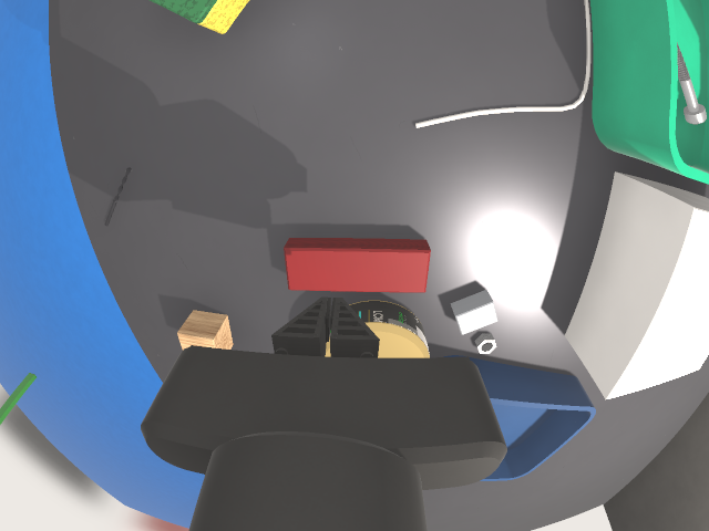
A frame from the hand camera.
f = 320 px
(1) For the fingertips, which is closer: the box at <645, 289> or the cube at <206, 331>?
[A] the box
[B] the cube
Solution: B
(2) In your own frame, how far and which ways do you need to move to touch the block at <474, 312>?
[A] right: 10.0 centimetres, then up: 3.2 centimetres, then forward: 3.9 centimetres
[B] left: 10.0 centimetres, then down: 3.2 centimetres, then forward: 3.9 centimetres
[C] right: 10.0 centimetres, then down: 3.2 centimetres, then forward: 3.9 centimetres
[D] left: 10.0 centimetres, then up: 3.2 centimetres, then forward: 3.9 centimetres
Solution: C
(3) Are my finger tips less than 30 centimetres off from the nut at <487, 345>?
[A] No
[B] Yes
Solution: B
(4) how should u move the fingers to reach the block at <357, 264> (side, height, depth)
Solution: right: 1.4 centimetres, then up: 0.6 centimetres, then forward: 4.0 centimetres
(5) For alignment with the drill bit at <116, 197>, is a left correction of the hand required?
[A] No
[B] Yes
Solution: B
(6) Gripper fingertips — closer to the spot at pixel <207, 271> or the spot at pixel <112, 144>?
[A] the spot at pixel <207, 271>
[B] the spot at pixel <112, 144>
Solution: A
(7) Compute the x-y correction (end-effector frame, no approach) needed to point the gripper at the spot at pixel <258, 133>.
[A] right: 4.9 centimetres, then down: 8.9 centimetres
[B] left: 4.9 centimetres, then up: 8.9 centimetres
[C] left: 4.9 centimetres, then down: 8.9 centimetres
[D] right: 4.9 centimetres, then up: 8.9 centimetres
Solution: B
(8) To aim at the drill bit at <116, 197>, must I shift up or down in what my camera sees?
[A] up
[B] down
Solution: A
